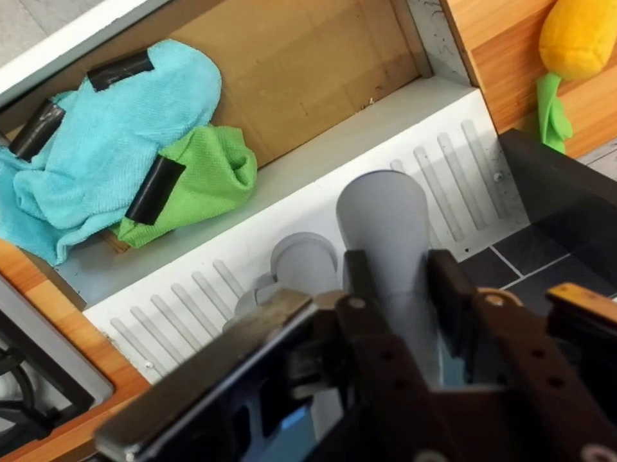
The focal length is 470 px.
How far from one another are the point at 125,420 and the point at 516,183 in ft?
1.052

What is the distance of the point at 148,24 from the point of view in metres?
0.353

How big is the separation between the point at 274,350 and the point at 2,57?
0.912 metres

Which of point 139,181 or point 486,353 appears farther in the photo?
point 139,181

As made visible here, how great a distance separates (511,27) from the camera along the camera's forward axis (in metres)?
0.297

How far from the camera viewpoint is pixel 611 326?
0.353 feet

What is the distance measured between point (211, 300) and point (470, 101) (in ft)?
0.782

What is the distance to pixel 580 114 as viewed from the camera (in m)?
0.324

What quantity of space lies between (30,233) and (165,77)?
149 mm

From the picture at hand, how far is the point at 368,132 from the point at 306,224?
8.4 centimetres

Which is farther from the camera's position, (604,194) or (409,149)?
(409,149)

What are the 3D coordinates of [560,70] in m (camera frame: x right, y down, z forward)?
(0.156, -0.100, 0.288)

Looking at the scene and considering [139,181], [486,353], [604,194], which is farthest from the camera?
[139,181]

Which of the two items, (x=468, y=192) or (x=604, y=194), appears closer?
(x=604, y=194)

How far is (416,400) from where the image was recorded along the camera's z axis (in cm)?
8.0

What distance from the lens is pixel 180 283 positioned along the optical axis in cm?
35.8

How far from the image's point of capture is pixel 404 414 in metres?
0.077

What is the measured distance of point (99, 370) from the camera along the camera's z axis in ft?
1.269

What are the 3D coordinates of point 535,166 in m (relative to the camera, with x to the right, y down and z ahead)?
(0.143, -0.041, 0.293)

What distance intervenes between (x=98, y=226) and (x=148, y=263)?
4.7cm

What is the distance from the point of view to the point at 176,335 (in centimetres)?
37.6

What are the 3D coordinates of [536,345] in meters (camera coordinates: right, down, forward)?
(0.048, 0.024, 0.097)

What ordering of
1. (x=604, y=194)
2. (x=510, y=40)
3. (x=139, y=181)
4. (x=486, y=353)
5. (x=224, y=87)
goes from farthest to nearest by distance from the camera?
(x=224, y=87) → (x=139, y=181) → (x=510, y=40) → (x=604, y=194) → (x=486, y=353)
